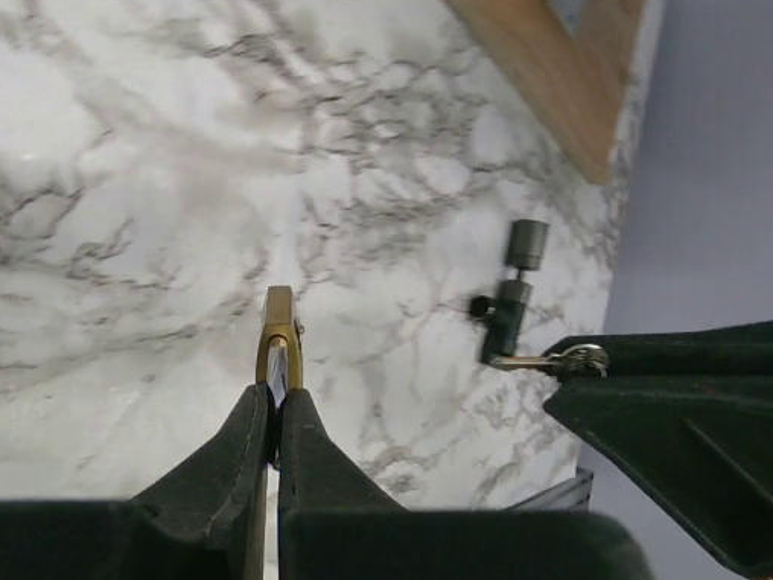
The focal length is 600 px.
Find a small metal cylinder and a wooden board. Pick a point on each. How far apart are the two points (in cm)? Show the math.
Small metal cylinder: pixel (530, 235), depth ≈ 49.7 cm
Wooden board: pixel (572, 79), depth ≈ 52.4 cm
Difference across the image ≈ 15.0 cm
Depth difference = 52.4 − 49.7 = 2.7 cm
Distance = √(difference across the image² + depth difference²) = √(15.0² + 2.7²) = 15.2 cm
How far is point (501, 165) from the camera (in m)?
0.478
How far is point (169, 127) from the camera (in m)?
0.251
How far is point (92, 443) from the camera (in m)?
0.250
